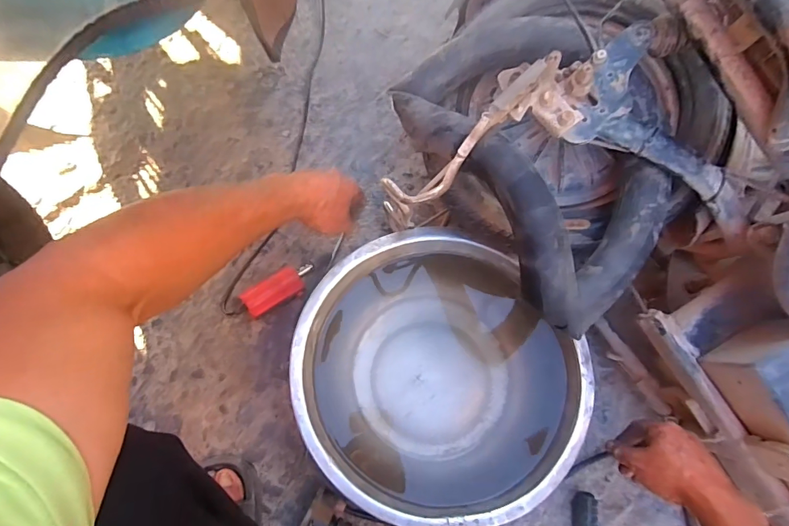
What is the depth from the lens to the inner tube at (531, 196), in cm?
45.9
